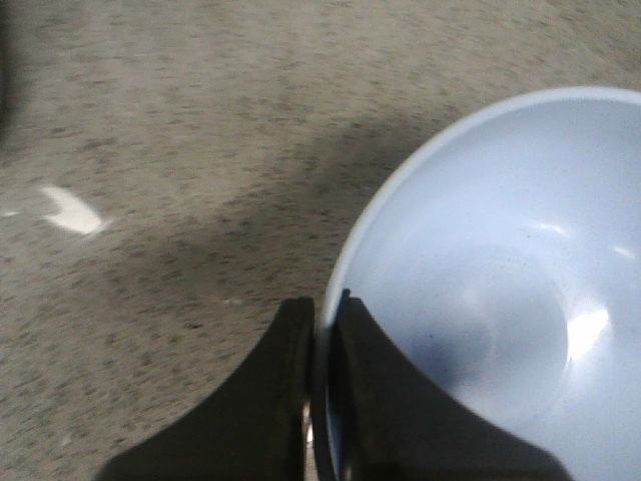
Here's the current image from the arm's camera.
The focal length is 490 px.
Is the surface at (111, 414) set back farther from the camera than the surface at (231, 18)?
No.
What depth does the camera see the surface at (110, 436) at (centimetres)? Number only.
20.9
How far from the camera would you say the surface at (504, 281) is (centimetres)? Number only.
16.4
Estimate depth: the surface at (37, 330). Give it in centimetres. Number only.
21.2
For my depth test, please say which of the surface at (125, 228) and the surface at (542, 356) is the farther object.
surface at (125, 228)
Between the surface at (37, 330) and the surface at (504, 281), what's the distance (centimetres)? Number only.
19.0
